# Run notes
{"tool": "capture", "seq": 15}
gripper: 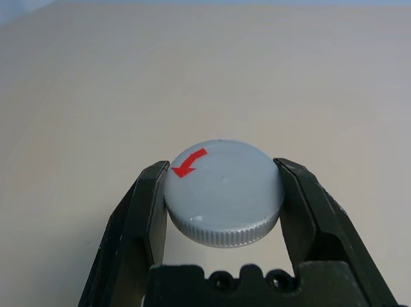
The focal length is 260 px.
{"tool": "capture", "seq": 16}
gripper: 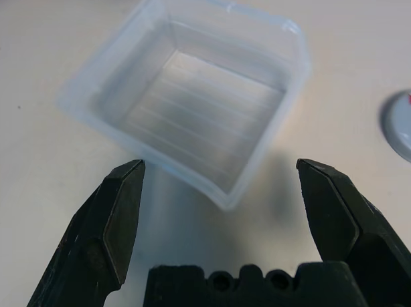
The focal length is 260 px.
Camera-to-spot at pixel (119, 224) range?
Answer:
0.09 m.
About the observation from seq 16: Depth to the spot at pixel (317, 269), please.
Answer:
0.06 m.
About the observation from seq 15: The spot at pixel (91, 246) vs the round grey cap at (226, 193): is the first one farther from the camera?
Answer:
Yes.
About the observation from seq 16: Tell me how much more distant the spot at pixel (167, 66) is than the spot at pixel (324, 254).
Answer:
0.11 m.
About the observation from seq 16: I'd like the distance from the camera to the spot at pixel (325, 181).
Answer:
0.10 m.
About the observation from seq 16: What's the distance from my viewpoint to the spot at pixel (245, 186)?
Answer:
0.16 m.
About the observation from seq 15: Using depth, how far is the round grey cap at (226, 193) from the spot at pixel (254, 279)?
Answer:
0.05 m.
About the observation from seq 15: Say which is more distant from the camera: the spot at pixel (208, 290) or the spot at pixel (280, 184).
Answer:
The spot at pixel (280, 184).
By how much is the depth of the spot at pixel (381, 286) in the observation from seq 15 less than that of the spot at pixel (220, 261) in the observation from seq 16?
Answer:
0.08 m.
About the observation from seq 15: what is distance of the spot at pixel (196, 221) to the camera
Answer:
0.10 m.
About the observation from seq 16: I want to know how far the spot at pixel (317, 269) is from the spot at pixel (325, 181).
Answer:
0.04 m.
